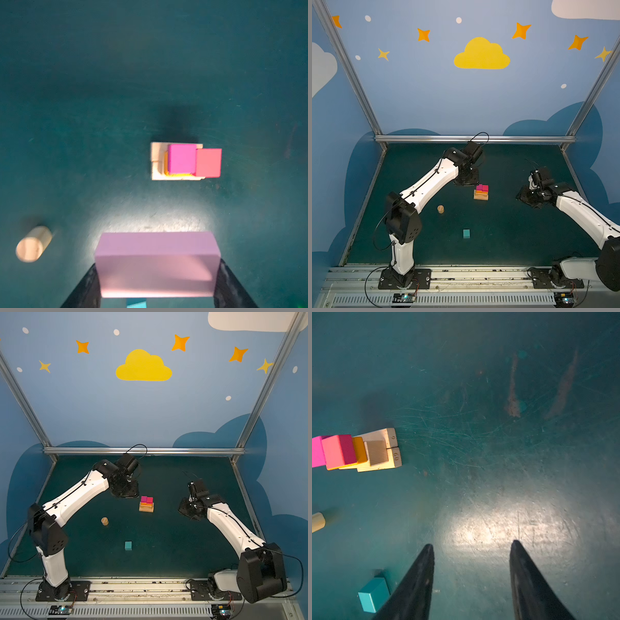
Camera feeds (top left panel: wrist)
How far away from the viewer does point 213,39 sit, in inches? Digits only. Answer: 10.0
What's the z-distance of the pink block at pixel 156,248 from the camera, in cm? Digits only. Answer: 8.3
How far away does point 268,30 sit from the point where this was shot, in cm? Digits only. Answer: 26.7
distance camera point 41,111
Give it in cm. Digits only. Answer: 22.6
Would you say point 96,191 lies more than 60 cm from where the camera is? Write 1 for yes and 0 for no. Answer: 0
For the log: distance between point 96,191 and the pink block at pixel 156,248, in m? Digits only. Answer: 0.183
